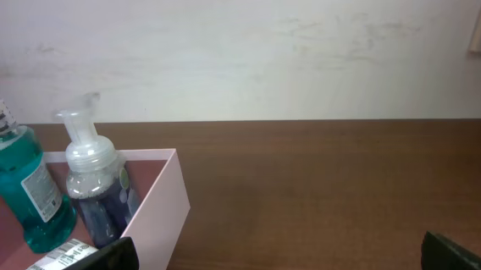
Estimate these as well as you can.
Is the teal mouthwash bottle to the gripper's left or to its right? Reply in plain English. Relative to the end effector, the teal mouthwash bottle falls on the left.
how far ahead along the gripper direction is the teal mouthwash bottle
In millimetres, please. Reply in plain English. For the fingertips to be even with the teal mouthwash bottle, the arm must advance 173 millimeters.
